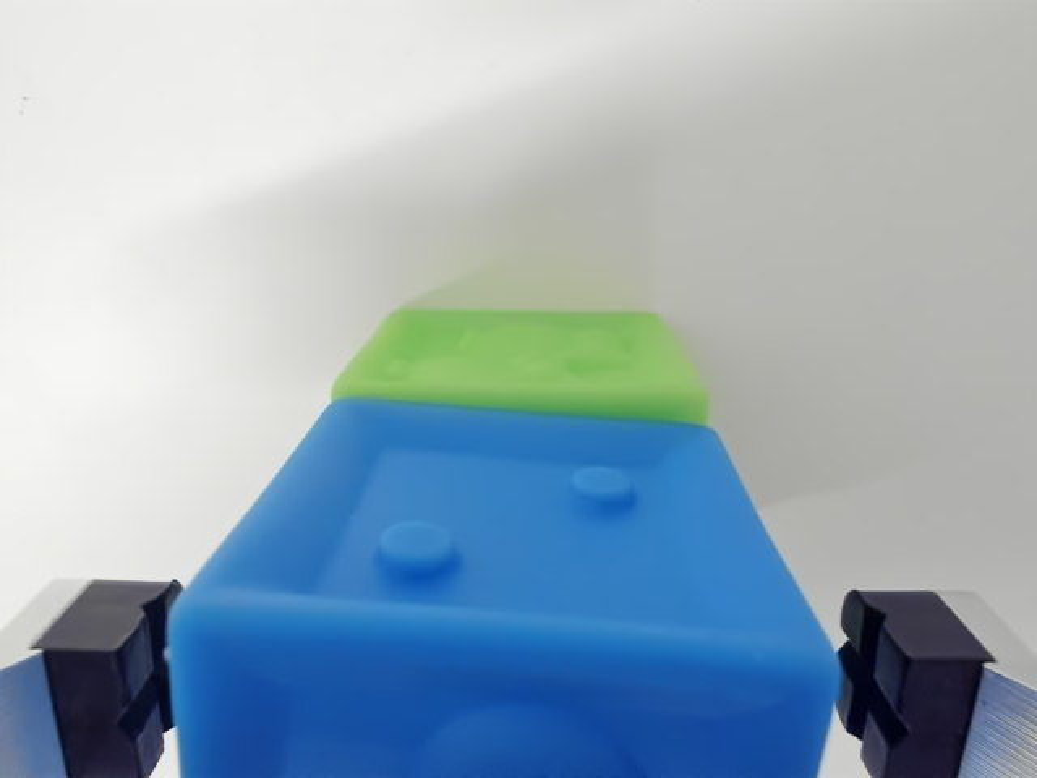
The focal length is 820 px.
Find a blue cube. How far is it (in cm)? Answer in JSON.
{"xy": [462, 592], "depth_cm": 7.3}
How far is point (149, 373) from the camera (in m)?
0.169
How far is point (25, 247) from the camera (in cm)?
16.1
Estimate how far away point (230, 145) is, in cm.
15.5
